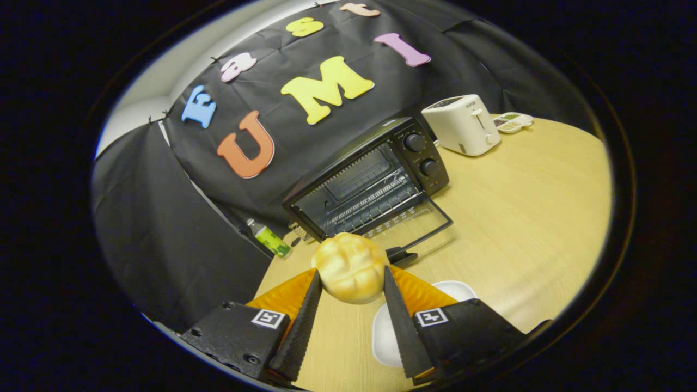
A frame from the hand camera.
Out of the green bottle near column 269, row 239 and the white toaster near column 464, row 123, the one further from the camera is the green bottle.
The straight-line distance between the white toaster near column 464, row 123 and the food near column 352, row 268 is 40.5 centimetres.
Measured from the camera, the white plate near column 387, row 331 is 16.9 centimetres away.
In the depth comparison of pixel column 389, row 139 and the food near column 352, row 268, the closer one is the food near column 352, row 268.
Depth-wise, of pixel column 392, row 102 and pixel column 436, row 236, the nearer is pixel column 436, row 236.
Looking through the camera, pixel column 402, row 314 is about 7.0 centimetres away.
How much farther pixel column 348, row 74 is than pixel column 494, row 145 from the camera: 27.8 centimetres.
